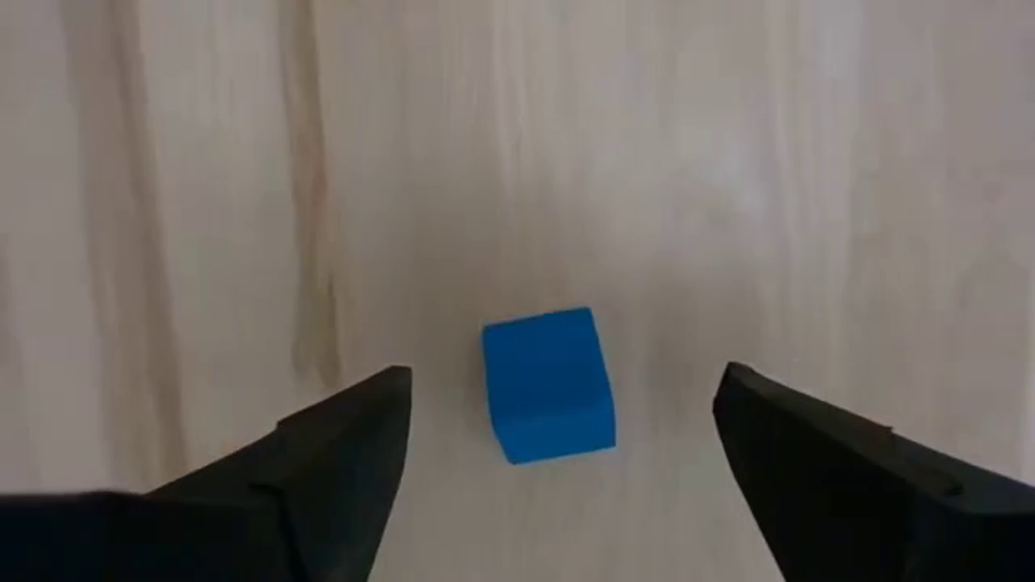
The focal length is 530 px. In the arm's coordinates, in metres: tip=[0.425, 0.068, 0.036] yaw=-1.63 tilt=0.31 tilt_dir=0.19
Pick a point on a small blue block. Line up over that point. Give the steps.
Small blue block: pixel (550, 385)
Spot straight below the gripper: (567, 363)
Gap right in the picture ≈ -0.004 m
Gap up in the picture ≈ -0.005 m
Picture right, in the arm's axes = (cos(yaw), sin(yaw)) = (cos(-1.63), sin(-1.63)) = (-0.059, -0.998)
Picture up, in the arm's axes = (-sin(yaw), cos(yaw)) = (0.998, -0.059)
Move = gap right * picture right + gap up * picture up = -0.004 * (-0.059, -0.998) + (-0.005) * (0.998, -0.059) = (-0.005, 0.004) m
Goal = tip + move = (0.425, 0.068) + (-0.005, 0.004) = (0.420, 0.072) m
Distance to move = sqrt((-0.005)^2 + 0.004^2) = 0.006 m
Lined up before moving (within 0.02 m)? 0.006 < 0.02, so yes
